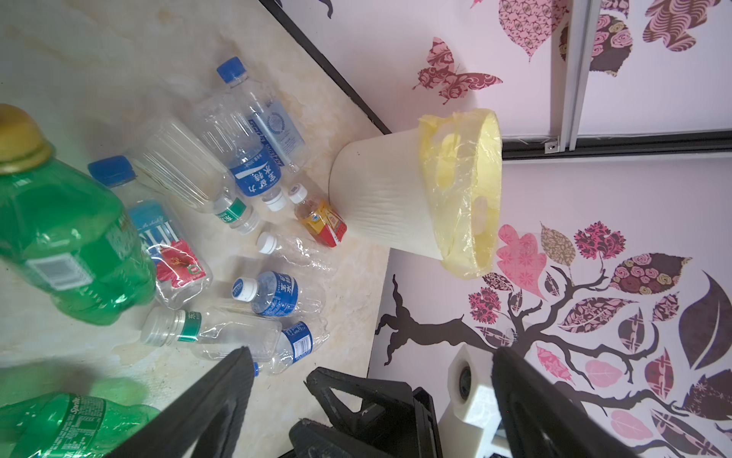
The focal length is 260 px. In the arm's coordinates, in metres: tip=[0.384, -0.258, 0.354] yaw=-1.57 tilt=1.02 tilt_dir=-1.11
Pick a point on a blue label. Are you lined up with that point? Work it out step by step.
Blue label: pixel (298, 334)
Where the gripper would land if it went straight down: (150, 269)
Gap right in the image ~ 0.215 m
Gap up in the image ~ -0.167 m
Image right, in the arm's axes = (cos(yaw), sin(yaw)) = (cos(-1.57), sin(-1.57)) = (0.001, -1.000)
Image up, in the arm's axes = (-sin(yaw), cos(yaw)) = (1.000, 0.001)
Move = gap right * image right + gap up * image up = 0.215 * (0.001, -1.000) + (-0.167) * (1.000, 0.001) = (-0.167, -0.215) m
Goal = tip + move = (0.384, -0.258) + (-0.167, -0.215) = (0.217, -0.473) m
Distance to move = sqrt((-0.167)**2 + (-0.215)**2) = 0.272 m
Lined up (within 0.02 m)? 0.272 >= 0.02, so no
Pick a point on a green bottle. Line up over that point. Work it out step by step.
Green bottle: pixel (69, 242)
Where the gripper would land if it went straight down: (150, 269)
Gap right in the image ~ -0.047 m
Gap up in the image ~ 0.031 m
Image right, in the arm's axes = (cos(yaw), sin(yaw)) = (cos(-1.57), sin(-1.57)) = (0.001, -1.000)
Image up, in the arm's axes = (-sin(yaw), cos(yaw)) = (1.000, 0.001)
Move = gap right * image right + gap up * image up = -0.047 * (0.001, -1.000) + 0.031 * (1.000, 0.001) = (0.031, 0.047) m
Goal = tip + move = (0.384, -0.258) + (0.031, 0.047) = (0.415, -0.211) m
Distance to move = sqrt(0.031**2 + 0.047**2) = 0.056 m
Lined up before moving (within 0.02 m)? 0.056 >= 0.02, so no
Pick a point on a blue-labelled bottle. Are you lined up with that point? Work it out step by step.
Blue-labelled bottle: pixel (278, 296)
Where the gripper would land if it went straight down: (150, 269)
Gap right in the image ~ 0.163 m
Gap up in the image ~ -0.082 m
Image right, in the arm's axes = (cos(yaw), sin(yaw)) = (cos(-1.57), sin(-1.57)) = (0.001, -1.000)
Image up, in the arm's axes = (-sin(yaw), cos(yaw)) = (1.000, 0.001)
Move = gap right * image right + gap up * image up = 0.163 * (0.001, -1.000) + (-0.082) * (1.000, 0.001) = (-0.082, -0.163) m
Goal = tip + move = (0.384, -0.258) + (-0.082, -0.163) = (0.302, -0.421) m
Distance to move = sqrt((-0.082)**2 + (-0.163)**2) = 0.182 m
Lined up (within 0.02 m)? 0.182 >= 0.02, so no
